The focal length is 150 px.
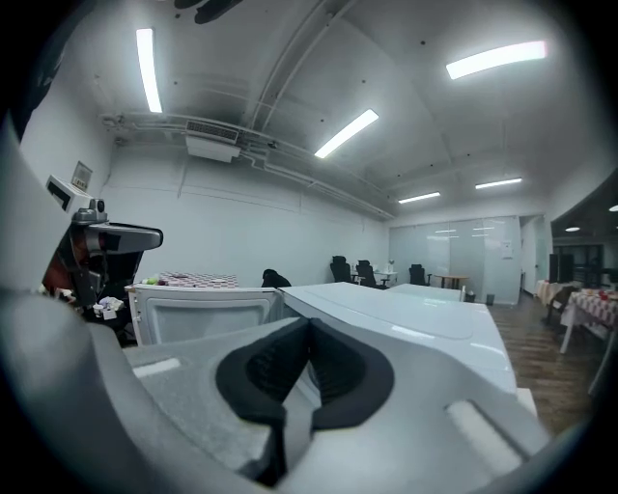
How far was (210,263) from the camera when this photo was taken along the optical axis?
261.2cm

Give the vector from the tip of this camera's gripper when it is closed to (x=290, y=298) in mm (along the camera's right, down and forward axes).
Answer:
(-43, 85, 259)

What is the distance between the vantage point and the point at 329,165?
3.887m

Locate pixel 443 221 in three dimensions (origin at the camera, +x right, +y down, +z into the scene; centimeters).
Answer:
(448.5, -81.5, 382.3)

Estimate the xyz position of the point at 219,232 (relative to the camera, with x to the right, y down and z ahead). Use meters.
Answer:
(-1.853, -0.283, 2.725)

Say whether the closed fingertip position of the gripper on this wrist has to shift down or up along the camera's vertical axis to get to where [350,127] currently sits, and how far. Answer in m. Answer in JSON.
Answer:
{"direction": "up", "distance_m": 1.697}

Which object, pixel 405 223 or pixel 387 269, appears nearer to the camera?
pixel 387 269

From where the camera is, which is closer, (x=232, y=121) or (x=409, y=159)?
(x=232, y=121)

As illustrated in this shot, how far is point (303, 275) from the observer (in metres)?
3.725

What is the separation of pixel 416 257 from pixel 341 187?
369.5 centimetres

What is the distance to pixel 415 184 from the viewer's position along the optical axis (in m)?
4.408

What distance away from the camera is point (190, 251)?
242.3cm

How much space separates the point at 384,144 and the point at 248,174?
3.342 metres

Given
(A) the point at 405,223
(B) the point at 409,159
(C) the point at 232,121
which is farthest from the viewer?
(A) the point at 405,223

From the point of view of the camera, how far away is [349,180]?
4.557 metres

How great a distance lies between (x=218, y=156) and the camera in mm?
2400

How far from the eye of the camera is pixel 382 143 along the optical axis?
2884mm

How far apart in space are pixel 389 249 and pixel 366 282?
115.63 inches

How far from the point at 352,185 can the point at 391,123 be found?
2486mm

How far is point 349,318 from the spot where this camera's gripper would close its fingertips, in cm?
15.9

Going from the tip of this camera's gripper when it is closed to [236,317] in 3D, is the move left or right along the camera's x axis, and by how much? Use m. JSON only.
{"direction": "left", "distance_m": 0.186}

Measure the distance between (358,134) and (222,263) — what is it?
4.109 metres

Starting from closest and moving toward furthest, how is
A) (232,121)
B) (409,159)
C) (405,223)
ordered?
(232,121)
(409,159)
(405,223)

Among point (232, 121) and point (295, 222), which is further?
point (295, 222)

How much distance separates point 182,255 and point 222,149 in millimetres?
2185

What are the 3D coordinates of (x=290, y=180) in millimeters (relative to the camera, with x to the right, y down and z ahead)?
(-503, -1688, 3585)

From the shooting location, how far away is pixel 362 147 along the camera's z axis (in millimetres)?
3141
